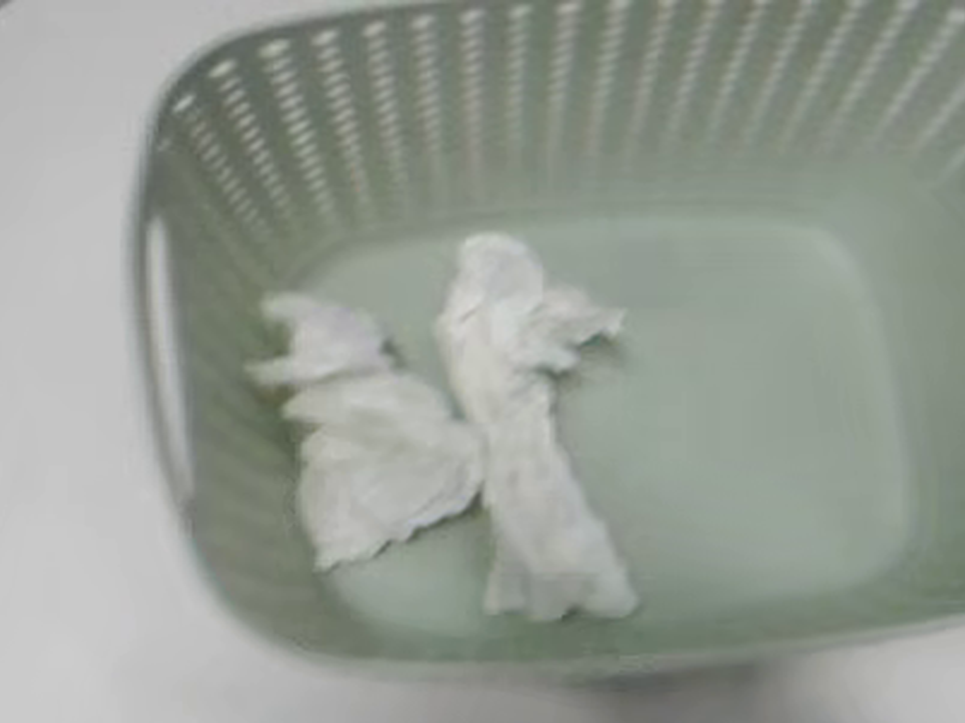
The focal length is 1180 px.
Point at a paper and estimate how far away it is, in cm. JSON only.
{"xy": [512, 330], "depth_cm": 35.2}
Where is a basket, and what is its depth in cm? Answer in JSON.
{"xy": [853, 431], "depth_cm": 36.1}
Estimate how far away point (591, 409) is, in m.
0.356
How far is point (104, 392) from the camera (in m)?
0.347
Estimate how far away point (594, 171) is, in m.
0.357
